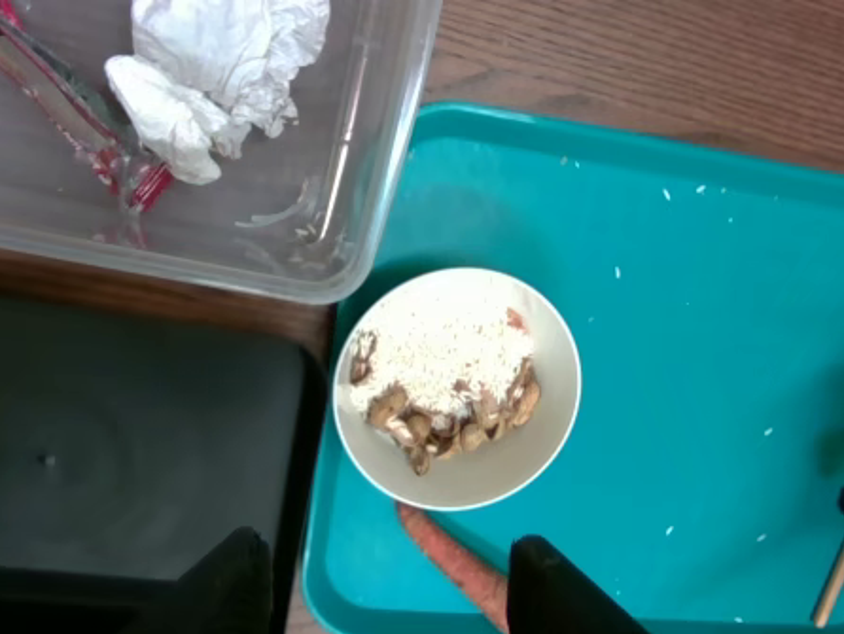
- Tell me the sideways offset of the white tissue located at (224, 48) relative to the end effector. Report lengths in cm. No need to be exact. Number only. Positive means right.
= -7
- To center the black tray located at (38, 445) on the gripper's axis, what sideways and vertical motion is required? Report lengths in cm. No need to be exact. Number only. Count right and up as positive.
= [-18, -11]
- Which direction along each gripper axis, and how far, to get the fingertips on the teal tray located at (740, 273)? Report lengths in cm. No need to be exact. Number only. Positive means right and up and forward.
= [20, -5, 26]
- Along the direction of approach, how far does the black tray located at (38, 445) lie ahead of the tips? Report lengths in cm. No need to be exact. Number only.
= 18
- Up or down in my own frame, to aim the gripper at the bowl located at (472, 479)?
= down
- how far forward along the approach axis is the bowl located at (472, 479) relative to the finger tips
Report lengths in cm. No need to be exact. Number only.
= 18
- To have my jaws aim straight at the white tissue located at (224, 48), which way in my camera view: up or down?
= up
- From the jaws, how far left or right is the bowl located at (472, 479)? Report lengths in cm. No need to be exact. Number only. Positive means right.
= 4
